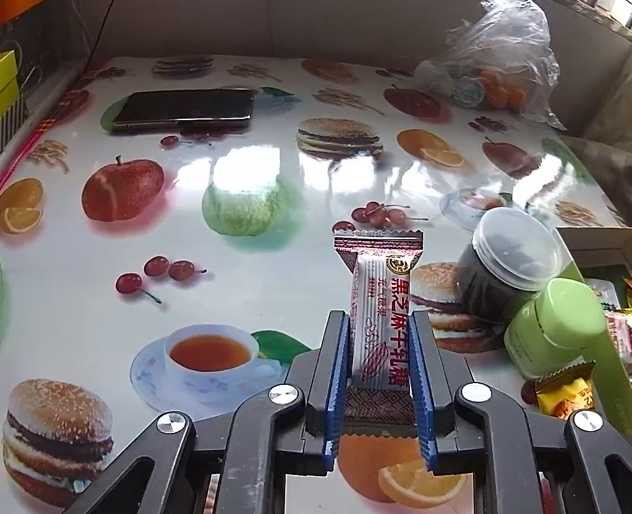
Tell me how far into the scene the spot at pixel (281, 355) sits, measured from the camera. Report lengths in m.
0.228 m or so.
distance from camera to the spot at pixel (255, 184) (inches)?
It's 12.6 in away.
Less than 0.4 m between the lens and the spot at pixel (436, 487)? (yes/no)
yes
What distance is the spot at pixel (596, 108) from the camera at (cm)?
Its depth is about 60.1 cm.
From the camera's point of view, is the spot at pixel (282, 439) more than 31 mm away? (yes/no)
yes
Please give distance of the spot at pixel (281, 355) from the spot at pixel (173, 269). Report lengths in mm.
Close to 101 mm.
